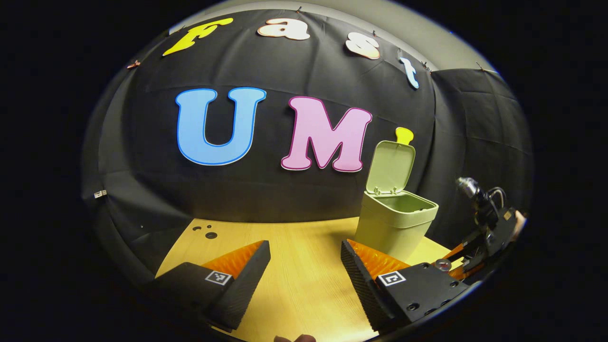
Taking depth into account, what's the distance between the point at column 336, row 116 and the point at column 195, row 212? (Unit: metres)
roughly 0.715 m
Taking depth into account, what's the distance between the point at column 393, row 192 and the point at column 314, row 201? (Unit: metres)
roughly 0.322 m
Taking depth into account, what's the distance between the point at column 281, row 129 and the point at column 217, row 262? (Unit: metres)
roughly 0.467 m
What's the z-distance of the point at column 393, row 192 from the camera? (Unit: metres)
The point at column 393, row 192 sits about 0.465 m away.
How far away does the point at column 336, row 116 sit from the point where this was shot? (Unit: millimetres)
Looks like 519 mm.
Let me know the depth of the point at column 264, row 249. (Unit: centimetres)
The point at column 264, row 249 sits about 12.1 cm away.
